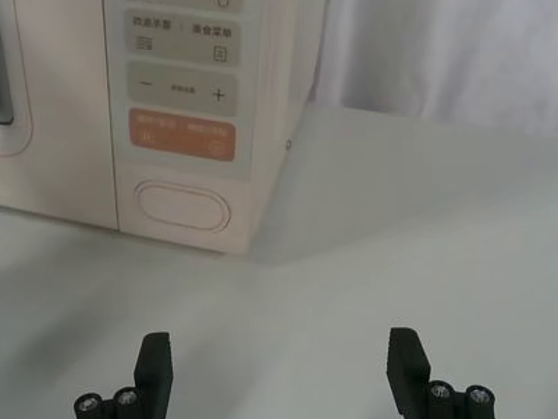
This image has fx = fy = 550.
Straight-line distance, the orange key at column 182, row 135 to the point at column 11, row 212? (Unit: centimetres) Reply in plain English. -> The orange key at column 182, row 135 and the point at column 11, row 212 are 15.1 cm apart.
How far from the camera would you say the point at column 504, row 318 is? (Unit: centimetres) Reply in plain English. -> The point at column 504, row 318 lies at roughly 32.9 cm from the camera.
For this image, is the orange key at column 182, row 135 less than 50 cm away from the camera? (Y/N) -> Y
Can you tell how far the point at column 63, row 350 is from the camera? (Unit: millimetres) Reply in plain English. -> Looking through the camera, the point at column 63, row 350 is about 276 mm away.
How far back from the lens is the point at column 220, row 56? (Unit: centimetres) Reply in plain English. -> In this image, the depth of the point at column 220, row 56 is roughly 25.8 cm.
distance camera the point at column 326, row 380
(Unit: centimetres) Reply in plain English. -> The range from the camera to the point at column 326, row 380 is 28.0 cm.
